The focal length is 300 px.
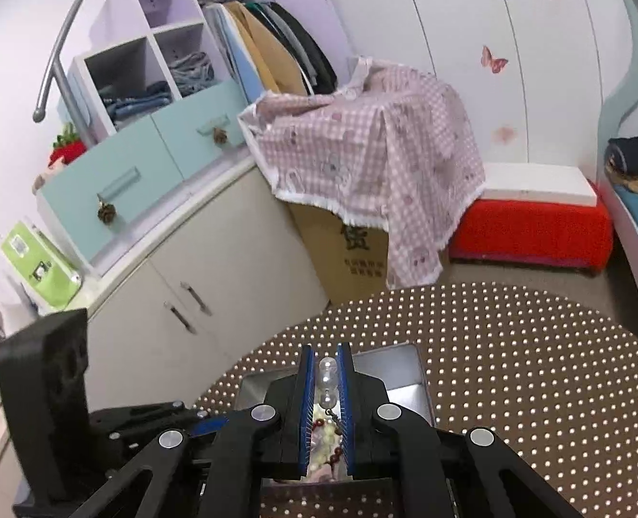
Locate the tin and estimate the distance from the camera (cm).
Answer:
(401, 374), 22.0 cm

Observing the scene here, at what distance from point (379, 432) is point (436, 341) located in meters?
0.220

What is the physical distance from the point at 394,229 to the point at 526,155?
96.9 centimetres

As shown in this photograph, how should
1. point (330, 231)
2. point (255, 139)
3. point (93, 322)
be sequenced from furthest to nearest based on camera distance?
point (330, 231)
point (255, 139)
point (93, 322)

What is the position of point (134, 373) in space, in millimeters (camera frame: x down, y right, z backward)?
(269, -455, -584)

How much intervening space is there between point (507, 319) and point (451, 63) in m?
1.256

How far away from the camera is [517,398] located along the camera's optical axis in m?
0.184

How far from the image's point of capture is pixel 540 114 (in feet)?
3.045

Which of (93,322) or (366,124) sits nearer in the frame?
(93,322)

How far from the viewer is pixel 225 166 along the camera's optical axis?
3.054 ft

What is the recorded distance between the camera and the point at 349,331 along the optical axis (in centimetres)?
31.1

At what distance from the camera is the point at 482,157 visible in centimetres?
121.3

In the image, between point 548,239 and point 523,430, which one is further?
point 548,239

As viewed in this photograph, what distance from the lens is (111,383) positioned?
1.740 ft

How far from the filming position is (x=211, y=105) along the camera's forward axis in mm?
841

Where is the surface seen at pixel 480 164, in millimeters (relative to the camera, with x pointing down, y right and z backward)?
(-403, 659, -1056)

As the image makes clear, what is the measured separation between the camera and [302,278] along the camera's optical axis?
111.6 centimetres

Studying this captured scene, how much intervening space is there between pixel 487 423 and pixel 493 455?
18.0cm
